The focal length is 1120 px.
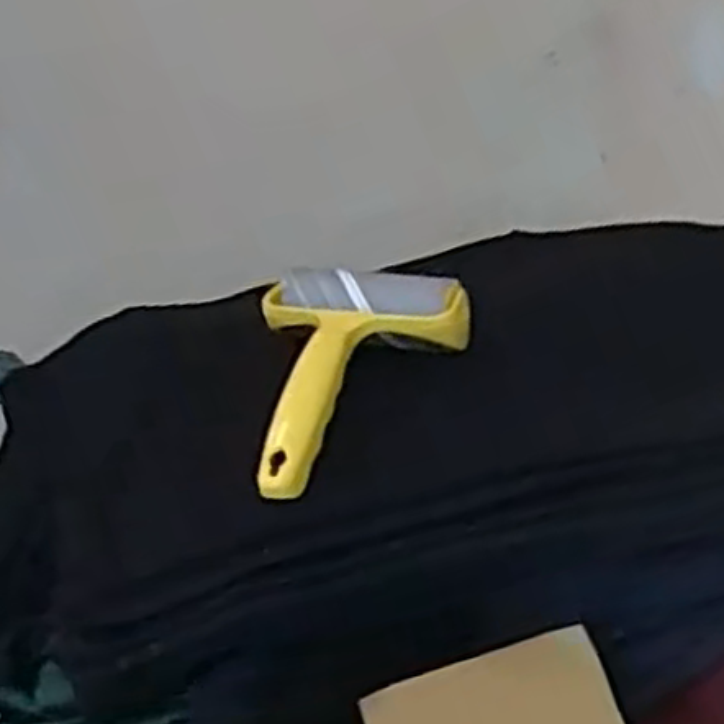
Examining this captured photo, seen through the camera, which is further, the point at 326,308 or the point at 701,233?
the point at 701,233

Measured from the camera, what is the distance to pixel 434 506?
55.1cm

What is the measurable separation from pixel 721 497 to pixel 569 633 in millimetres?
108

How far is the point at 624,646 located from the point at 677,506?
0.274ft

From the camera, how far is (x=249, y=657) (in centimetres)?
55.8

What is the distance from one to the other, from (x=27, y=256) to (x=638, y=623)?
31.64 inches

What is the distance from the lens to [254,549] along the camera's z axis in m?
0.55

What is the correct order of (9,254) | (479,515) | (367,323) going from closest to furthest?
(479,515)
(367,323)
(9,254)

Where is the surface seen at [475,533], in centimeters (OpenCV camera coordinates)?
(5.7, 8.6, 55.4)

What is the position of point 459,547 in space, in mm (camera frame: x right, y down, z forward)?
(49, 94, 553)

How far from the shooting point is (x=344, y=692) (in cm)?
55.4

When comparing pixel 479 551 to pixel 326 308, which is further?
pixel 326 308

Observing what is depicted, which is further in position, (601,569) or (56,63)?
(56,63)

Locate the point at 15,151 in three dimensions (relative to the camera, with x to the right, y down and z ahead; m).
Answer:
(-0.325, -0.196, 1.095)

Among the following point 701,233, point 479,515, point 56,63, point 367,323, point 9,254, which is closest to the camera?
point 479,515

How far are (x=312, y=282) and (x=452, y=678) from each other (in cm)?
24.5

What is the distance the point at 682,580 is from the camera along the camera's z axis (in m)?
0.59

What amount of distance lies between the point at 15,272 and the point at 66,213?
0.09 meters

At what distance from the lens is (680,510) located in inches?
22.61

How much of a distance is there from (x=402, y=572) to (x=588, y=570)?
0.327 feet

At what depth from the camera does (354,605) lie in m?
0.55

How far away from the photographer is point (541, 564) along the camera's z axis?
1.844 feet

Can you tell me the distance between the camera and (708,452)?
0.58 metres
